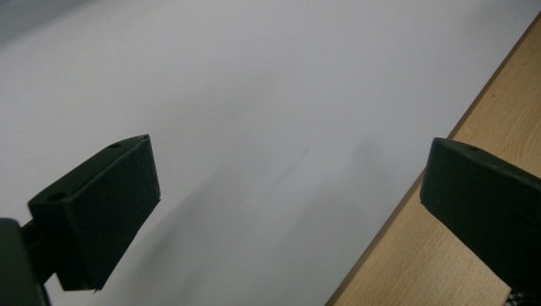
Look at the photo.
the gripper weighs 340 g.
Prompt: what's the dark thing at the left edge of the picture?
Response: a gripper finger

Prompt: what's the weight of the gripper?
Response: 340 g

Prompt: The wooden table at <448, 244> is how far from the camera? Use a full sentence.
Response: Relative to the camera, the wooden table at <448, 244> sits at a depth of 13 centimeters.

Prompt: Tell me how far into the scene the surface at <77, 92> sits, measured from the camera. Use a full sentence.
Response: The distance between the camera and the surface at <77, 92> comes out to 14 centimeters.

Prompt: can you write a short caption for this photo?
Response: an open gripper hovers over a plain pale surface beside a strip of light wood.

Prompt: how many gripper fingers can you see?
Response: two

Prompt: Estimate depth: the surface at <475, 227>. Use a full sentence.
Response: The camera is separated from the surface at <475, 227> by 8 centimeters.

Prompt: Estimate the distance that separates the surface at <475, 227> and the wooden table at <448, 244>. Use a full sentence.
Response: distance from the surface at <475, 227> to the wooden table at <448, 244> is roughly 6 centimeters

